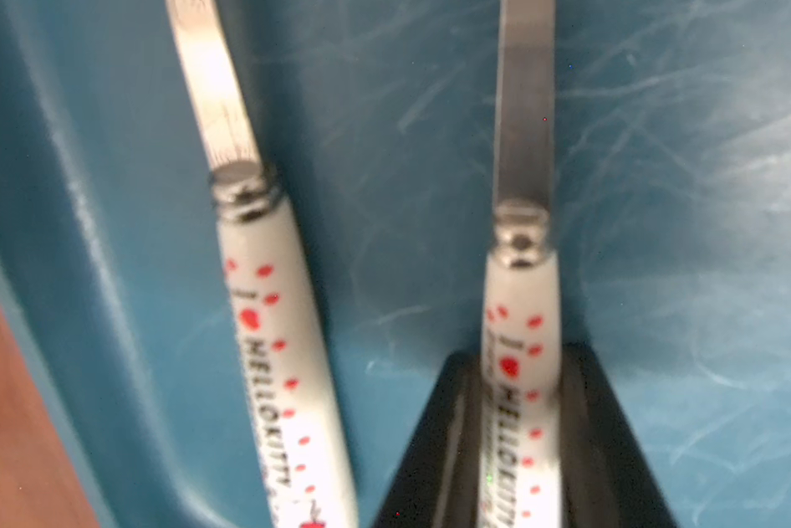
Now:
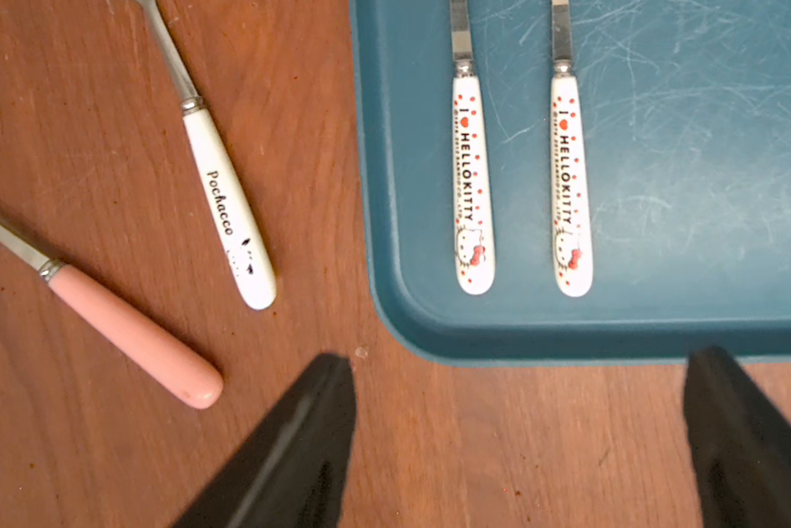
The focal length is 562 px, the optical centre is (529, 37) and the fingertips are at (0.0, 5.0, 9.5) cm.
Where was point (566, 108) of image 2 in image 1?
[518, 334]
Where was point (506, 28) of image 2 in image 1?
[360, 86]
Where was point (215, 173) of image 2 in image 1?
out of view
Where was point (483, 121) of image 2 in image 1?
[311, 293]
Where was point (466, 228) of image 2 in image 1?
[279, 494]
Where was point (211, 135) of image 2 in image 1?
out of view
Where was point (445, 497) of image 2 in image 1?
out of view
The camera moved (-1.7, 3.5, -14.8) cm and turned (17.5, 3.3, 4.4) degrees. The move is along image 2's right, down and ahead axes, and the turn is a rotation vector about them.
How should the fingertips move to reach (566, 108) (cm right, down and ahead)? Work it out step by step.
Match in image 1: (518, 334)
Lens distortion: small
With the camera's turn undone = (518, 334) rotated by (-17.5, -3.3, -4.4) degrees = (515, 608)
Parallax in y = 608 - 108 = 500 px
Pixels from centre = 608 - 37 = 571 px
Depth = (focal length * move down - pixels from centre * move ahead) / parallax = (562 * 3.5 - 571 * (-14.8)) / 500 = (1967 - (-8450.8)) / 500 = 10417.8 / 500 = 20.8 cm
Right of the camera ~ 1.4 cm
Down from the camera ~ 2.4 cm
Offset = (right, down, depth) - fingertips = (1.4, 2.4, 20.8) - (0.0, 5.0, 9.5) = (1.4, -2.6, 11.3) cm
Between the fingers? no
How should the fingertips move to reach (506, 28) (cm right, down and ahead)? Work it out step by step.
Match in image 1: (360, 86)
Lens distortion: small
With the camera's turn undone = (360, 86) rotated by (-17.5, -3.3, -4.4) degrees = (320, 289)
Parallax in y = 289 - 28 = 261 px
Pixels from centre = 289 - 37 = 252 px
Depth = (focal length * move down - pixels from centre * move ahead) / parallax = (562 * 3.5 - 252 * (-14.8)) / 261 = (1967 - (-3729.6)) / 261 = 5696.6 / 261 = 21.8 cm
Right of the camera = (x - centre x) * depth / focal length = (506 - 529) * 21.8 / 562 = -0.9 cm
Down from the camera = (y - centre y) * depth / focal length = (28 - 37) * 21.8 / 562 = -0.3 cm
Offset = (right, down, depth) - fingertips = (-0.9, -0.3, 21.8) - (0.0, 5.0, 9.5) = (-0.9, -5.3, 12.3) cm
Between the fingers? no
